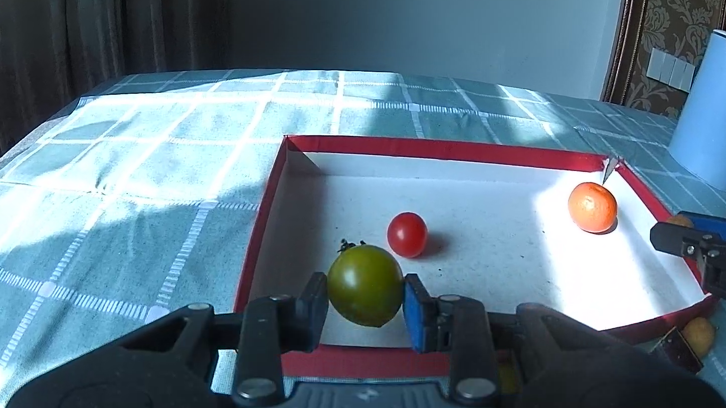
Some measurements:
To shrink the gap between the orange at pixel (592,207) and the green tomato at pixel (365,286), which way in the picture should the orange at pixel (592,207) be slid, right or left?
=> left
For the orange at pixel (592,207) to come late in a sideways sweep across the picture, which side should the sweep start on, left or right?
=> left
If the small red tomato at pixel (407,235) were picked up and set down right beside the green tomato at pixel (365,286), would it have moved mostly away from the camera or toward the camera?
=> toward the camera
